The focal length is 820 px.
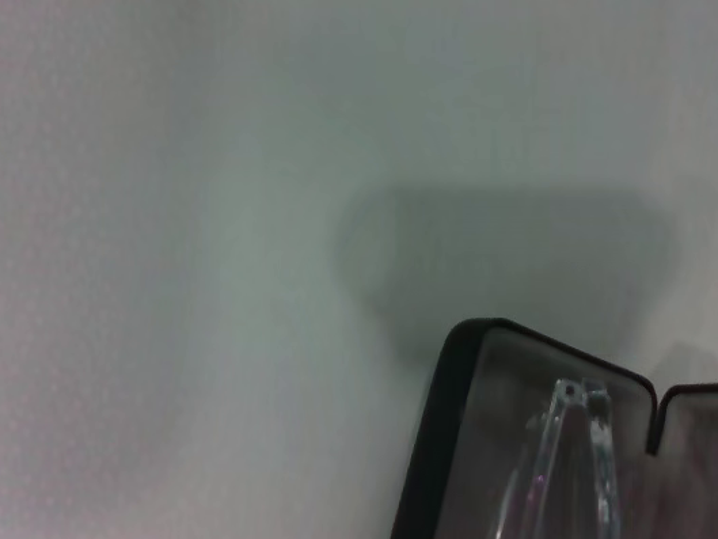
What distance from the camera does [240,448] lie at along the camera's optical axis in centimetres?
18.2

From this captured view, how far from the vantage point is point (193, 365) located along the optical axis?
0.593 ft

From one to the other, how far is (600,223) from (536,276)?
0.077 ft

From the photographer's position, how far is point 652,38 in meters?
0.22

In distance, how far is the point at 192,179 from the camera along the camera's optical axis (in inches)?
7.33

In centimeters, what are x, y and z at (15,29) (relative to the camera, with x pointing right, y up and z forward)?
(-7.4, 5.2, 18.0)

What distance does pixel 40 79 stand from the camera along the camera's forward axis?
18.0 centimetres

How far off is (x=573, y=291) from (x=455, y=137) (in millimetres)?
49

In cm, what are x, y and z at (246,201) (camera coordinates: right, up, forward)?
(-2.6, 1.6, 18.9)

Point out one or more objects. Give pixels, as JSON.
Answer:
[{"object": "clear glasses", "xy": [572, 486]}]

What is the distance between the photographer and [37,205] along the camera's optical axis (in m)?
0.18

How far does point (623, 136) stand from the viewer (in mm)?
215

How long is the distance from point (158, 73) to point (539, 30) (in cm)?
9.7

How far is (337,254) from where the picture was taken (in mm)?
193

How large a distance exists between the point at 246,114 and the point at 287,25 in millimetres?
24
